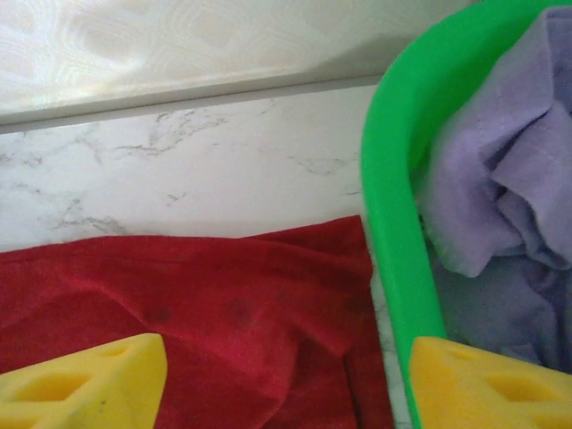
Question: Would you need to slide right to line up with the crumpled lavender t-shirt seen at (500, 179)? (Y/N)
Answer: Y

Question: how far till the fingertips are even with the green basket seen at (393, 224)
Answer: Roughly 4.1 cm ahead of the tips.

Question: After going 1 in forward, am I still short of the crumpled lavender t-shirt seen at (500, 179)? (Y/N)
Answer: Y

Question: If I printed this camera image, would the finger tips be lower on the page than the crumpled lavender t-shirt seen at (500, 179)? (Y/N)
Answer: Y.

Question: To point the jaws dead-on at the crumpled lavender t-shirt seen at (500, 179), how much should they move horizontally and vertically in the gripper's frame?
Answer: The gripper should go 7.7 cm right and 3.1 cm up.

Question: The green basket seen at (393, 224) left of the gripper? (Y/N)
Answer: N

